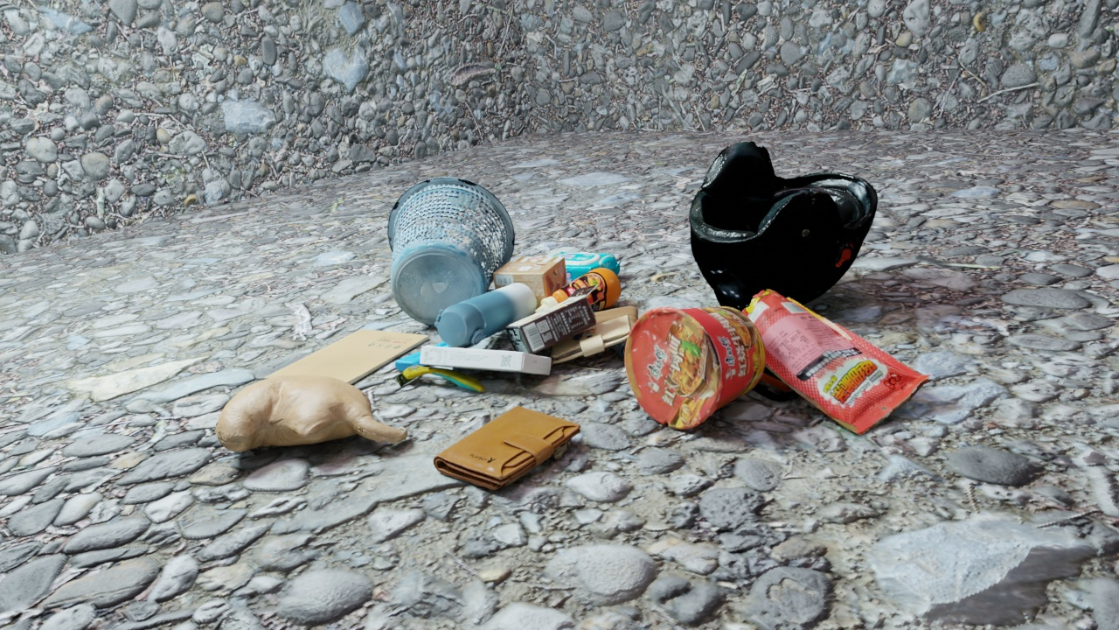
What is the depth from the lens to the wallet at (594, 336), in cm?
111.2
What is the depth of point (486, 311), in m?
1.16
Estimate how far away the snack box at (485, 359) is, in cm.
107.3
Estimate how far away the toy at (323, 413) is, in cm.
95.7
